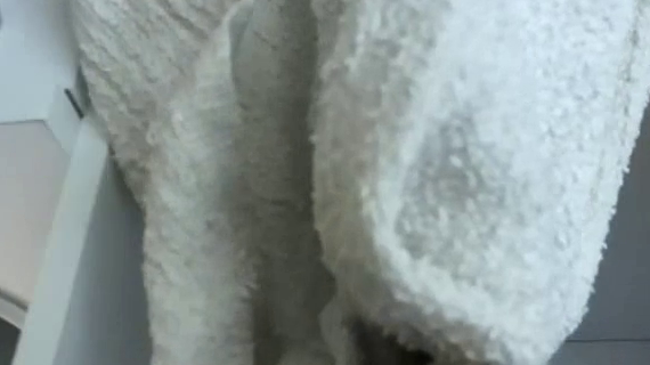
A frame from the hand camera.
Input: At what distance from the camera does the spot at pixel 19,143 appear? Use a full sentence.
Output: The distance between the lens and the spot at pixel 19,143 is 0.199 metres.
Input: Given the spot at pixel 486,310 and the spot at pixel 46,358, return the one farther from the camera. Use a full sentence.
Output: In this photo, of the spot at pixel 486,310 and the spot at pixel 46,358, the more distant one is the spot at pixel 46,358.
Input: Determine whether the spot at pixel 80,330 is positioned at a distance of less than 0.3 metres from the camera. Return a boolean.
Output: true
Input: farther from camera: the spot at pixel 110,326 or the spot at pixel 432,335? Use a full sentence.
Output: Between the spot at pixel 110,326 and the spot at pixel 432,335, the more distant from the lens is the spot at pixel 110,326.
